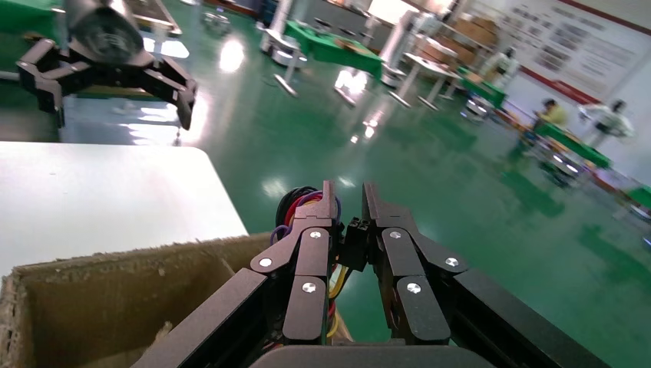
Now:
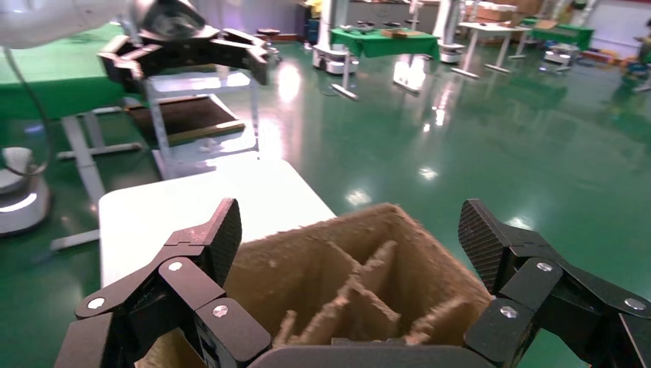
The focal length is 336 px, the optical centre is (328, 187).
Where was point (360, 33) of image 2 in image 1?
[313, 34]
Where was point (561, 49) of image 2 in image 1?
[481, 102]
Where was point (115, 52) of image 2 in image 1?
[36, 63]
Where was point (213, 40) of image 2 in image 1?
[147, 70]
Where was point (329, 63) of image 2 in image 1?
[277, 51]
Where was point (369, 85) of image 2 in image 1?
[311, 85]
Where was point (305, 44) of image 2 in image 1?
[258, 24]
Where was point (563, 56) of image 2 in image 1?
[480, 108]
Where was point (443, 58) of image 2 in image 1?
[384, 80]
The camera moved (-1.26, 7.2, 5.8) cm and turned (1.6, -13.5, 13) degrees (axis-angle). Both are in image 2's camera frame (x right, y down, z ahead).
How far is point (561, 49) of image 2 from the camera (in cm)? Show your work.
In image 1: (481, 102)
Lens distortion: small
With the camera's turn undone = (481, 102) rotated by (-1.6, 13.5, -13) degrees = (561, 54)
Shift in y = 54 - 49 = 5 px, too small to triangulate
Depth by eye ≈ 621.4 cm
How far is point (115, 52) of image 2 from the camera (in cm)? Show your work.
In image 1: (36, 63)
Lens distortion: small
With the camera's turn undone = (36, 63) rotated by (-1.6, 13.5, -13) degrees = (139, 141)
Shift in y = 141 - 52 = 89 px
Pixels from centre = 141 - 187 = -46 px
Depth = (focal length × move down - pixels from centre × move ahead) / shift = (336 × 7.2 - (-46) × 5.8) / 89 = (2419.2 - (-266.8)) / 89 = 2686 / 89 = 30.2 cm
